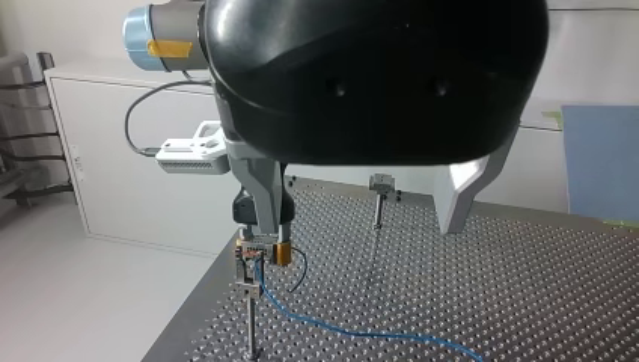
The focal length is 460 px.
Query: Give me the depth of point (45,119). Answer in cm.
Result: Roughly 199.6 centimetres.
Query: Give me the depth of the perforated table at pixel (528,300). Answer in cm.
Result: Roughly 71.4 centimetres.
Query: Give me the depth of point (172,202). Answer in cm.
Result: Roughly 180.7 centimetres.
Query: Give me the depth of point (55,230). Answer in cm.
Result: Roughly 203.5 centimetres.
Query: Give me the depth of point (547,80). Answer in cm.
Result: Roughly 144.9 centimetres.
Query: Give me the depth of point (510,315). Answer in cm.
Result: Roughly 68.3 centimetres.
